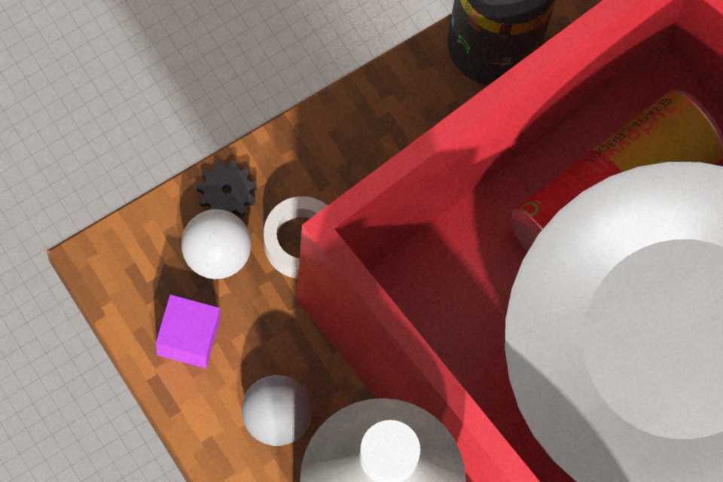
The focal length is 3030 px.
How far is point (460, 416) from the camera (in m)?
1.681
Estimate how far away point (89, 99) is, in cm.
287.4
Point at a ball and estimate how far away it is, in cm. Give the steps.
Location: (276, 410)
Opposite edges: (242, 410), (312, 410)
Span in the image = 312 - 242 = 70 px
True span ~ 4.2 cm
Distance from the camera = focal length * true span / span in the image = 3030 * 4.2 / 70 = 181.8 cm
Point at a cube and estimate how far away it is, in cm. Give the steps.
Location: (187, 331)
Opposite edges: (180, 361), (195, 302)
Span in the image = sqrt((195 - 180)**2 + (361 - 302)**2) = 61 px
True span ~ 3.9 cm
Distance from the camera = focal length * true span / span in the image = 3030 * 3.9 / 61 = 193.7 cm
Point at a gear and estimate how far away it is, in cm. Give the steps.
Location: (230, 181)
Opposite edges: (221, 209), (234, 161)
Span in the image = sqrt((234 - 221)**2 + (209 - 161)**2) = 50 px
True span ~ 3.2 cm
Distance from the camera = focal length * true span / span in the image = 3030 * 3.2 / 50 = 193.9 cm
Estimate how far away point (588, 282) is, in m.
1.739
